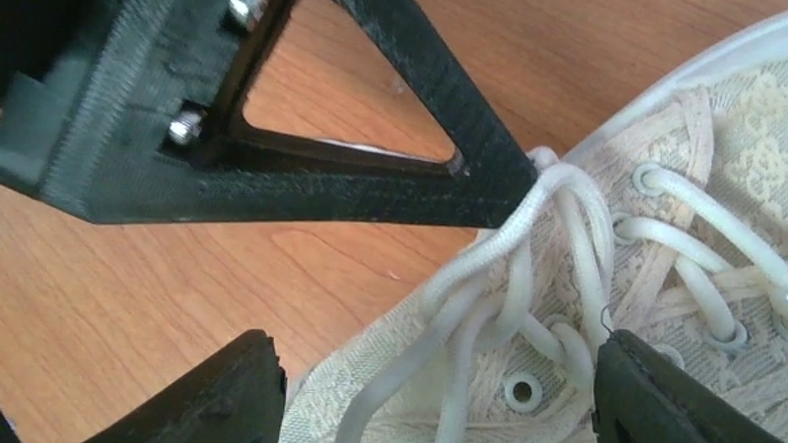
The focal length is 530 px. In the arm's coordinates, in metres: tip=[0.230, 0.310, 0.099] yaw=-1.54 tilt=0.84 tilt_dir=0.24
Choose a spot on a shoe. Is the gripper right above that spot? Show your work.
Shoe: pixel (696, 227)
Spot straight below the gripper: (458, 361)
Offset right in the image ~ 0.056 m
Offset up in the image ~ 0.030 m
Image right, in the arm's axes = (cos(yaw), sin(yaw)) = (cos(-1.54), sin(-1.54)) = (0.031, -1.000)
Image up, in the arm's axes = (-sin(yaw), cos(yaw)) = (1.000, 0.031)
Move = offset right * image right + offset up * image up = 0.056 * (0.031, -1.000) + 0.030 * (1.000, 0.031) = (0.032, -0.055) m
Goal = tip + move = (0.230, 0.310) + (0.032, -0.055) = (0.262, 0.255) m
Length of the move = sqrt(0.032**2 + (-0.055)**2) = 0.064 m
Lined up (within 0.02 m)? 0.064 >= 0.02, so no
